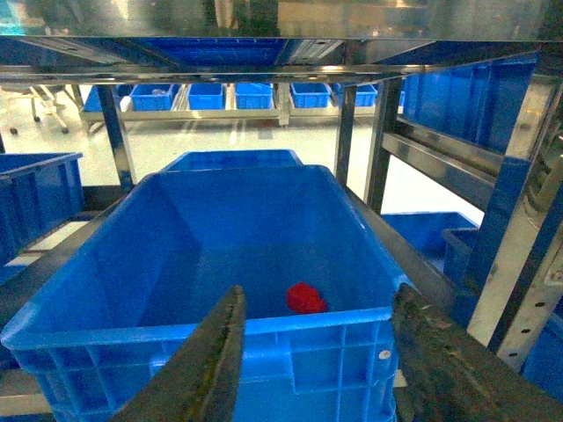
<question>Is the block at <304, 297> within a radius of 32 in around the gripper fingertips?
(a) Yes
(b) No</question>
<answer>a</answer>
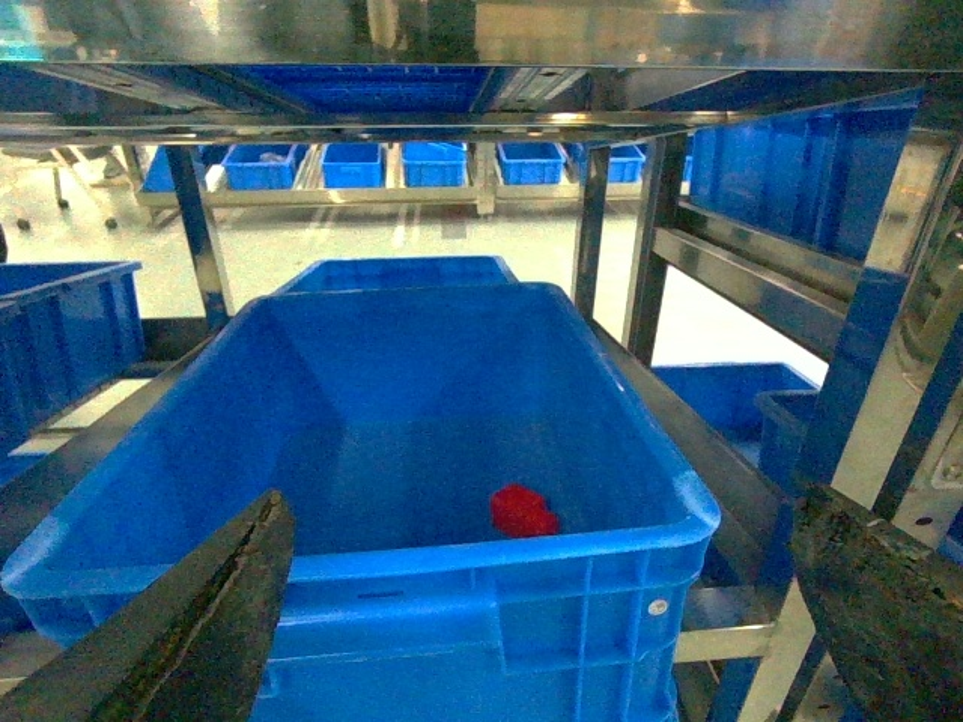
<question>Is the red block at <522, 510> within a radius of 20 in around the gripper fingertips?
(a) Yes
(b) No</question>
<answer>a</answer>
